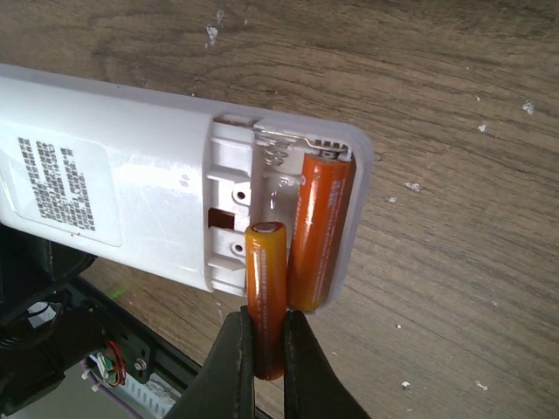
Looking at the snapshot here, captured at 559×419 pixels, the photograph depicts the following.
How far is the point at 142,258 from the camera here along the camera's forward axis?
0.323 feet

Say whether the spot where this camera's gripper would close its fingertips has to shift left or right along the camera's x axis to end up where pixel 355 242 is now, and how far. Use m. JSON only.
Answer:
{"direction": "right", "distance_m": 0.057}

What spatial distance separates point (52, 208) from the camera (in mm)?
100

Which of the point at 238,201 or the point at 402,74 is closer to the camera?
the point at 238,201

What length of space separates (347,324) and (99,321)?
12.66 inches

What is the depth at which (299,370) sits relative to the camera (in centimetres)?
6.2

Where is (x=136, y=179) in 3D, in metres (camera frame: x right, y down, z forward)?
(-0.035, -0.008, 0.085)

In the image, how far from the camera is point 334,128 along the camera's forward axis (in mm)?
78

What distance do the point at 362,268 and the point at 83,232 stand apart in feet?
0.661

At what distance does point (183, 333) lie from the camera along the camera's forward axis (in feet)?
1.233

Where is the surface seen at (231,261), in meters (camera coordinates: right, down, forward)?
(-0.013, 0.014, 0.093)

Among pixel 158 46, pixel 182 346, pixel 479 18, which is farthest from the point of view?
pixel 182 346

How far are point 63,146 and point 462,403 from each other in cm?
29.2

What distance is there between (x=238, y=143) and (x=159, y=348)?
393 mm

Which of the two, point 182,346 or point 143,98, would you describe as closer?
point 143,98

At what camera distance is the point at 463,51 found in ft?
0.644

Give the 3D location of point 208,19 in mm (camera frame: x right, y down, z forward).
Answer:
(-56, -152, 270)

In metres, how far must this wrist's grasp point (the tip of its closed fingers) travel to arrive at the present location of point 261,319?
0.014

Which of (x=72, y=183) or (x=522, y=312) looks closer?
(x=72, y=183)

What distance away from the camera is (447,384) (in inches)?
9.70

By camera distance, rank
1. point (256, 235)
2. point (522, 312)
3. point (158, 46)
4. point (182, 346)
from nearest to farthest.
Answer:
point (256, 235)
point (522, 312)
point (158, 46)
point (182, 346)

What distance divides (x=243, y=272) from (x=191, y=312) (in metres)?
0.295

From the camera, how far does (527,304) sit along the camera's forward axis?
0.690 feet

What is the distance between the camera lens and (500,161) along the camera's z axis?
0.200 metres

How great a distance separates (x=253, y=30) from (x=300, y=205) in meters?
0.220

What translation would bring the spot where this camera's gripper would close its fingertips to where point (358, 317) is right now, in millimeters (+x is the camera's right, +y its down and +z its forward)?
(62, 51, 173)

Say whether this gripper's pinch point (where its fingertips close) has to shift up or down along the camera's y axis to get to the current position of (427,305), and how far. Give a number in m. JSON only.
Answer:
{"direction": "down", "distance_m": 0.034}
